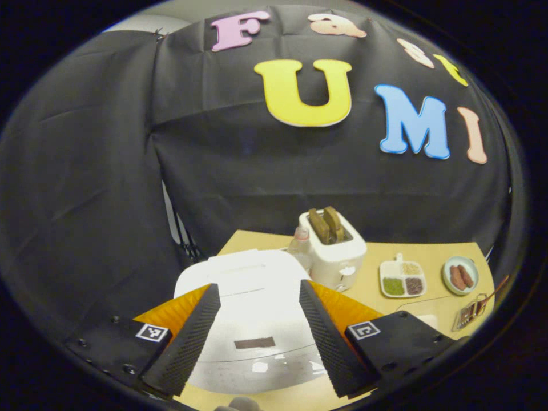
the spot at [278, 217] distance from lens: 77 cm
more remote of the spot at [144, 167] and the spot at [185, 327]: The spot at [144, 167]
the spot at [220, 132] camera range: 65 cm
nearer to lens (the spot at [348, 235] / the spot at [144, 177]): The spot at [348, 235]
